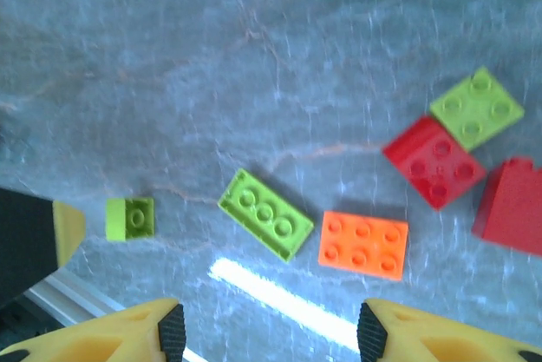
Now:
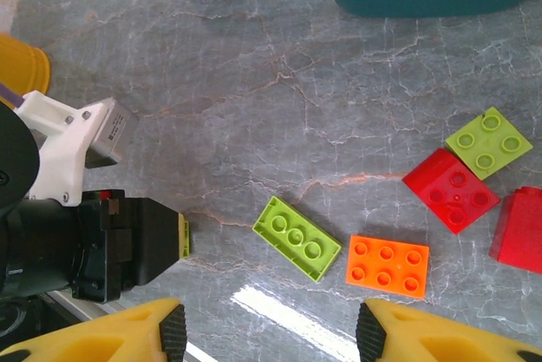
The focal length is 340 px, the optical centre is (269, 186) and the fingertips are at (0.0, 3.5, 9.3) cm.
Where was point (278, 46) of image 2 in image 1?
out of view
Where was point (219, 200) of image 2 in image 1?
[183, 173]
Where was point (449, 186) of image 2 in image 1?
[432, 157]
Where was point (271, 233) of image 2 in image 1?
[239, 210]
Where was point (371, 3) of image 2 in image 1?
out of view
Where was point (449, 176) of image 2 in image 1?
[432, 146]
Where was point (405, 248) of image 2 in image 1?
[383, 225]
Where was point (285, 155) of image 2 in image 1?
[255, 124]
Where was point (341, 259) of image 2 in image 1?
[313, 237]
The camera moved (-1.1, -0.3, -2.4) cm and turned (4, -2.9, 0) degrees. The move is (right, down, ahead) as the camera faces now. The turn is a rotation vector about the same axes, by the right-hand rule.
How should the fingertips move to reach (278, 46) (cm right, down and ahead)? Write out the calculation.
Match in image 1: out of view, so can't triangulate
Estimated depth: about 28.3 cm
Right of the camera = (x - centre x) * depth / focal length = (278 - 269) * 28.3 / 340 = 0.7 cm
Down from the camera = (y - centre y) * depth / focal length = (46 - 186) * 28.3 / 340 = -11.7 cm
From the fingertips = (right, down, depth) - fingertips = (0.7, -11.7, 28.3) - (0.0, 3.5, 9.3) = (0.7, -15.2, 19.0) cm
Between the fingers? no
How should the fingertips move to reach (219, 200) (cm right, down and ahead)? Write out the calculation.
Match in image 1: (183, 173)
Lens distortion: small
Without the rotation = (183, 173) rotated by (-4, 2.9, 0) degrees = (201, 197)
Disparity in x = 201 - 219 = -18 px
Pixels from centre = 201 - 269 = -68 px
Depth = (focal length * move right - pixels from centre * move ahead) / disparity = (340 * (-1.1) - (-68) * (-2.4)) / (-18) = (-374 - 163.2) / (-18) = -537.2 / (-18) = 29.8 cm
Right of the camera = (x - centre x) * depth / focal length = (219 - 269) * 29.8 / 340 = -4.4 cm
Down from the camera = (y - centre y) * depth / focal length = (200 - 186) * 29.8 / 340 = 1.2 cm
From the fingertips = (right, down, depth) - fingertips = (-4.4, 1.2, 29.8) - (0.0, 3.5, 9.3) = (-4.4, -2.3, 20.5) cm
Between the fingers? no
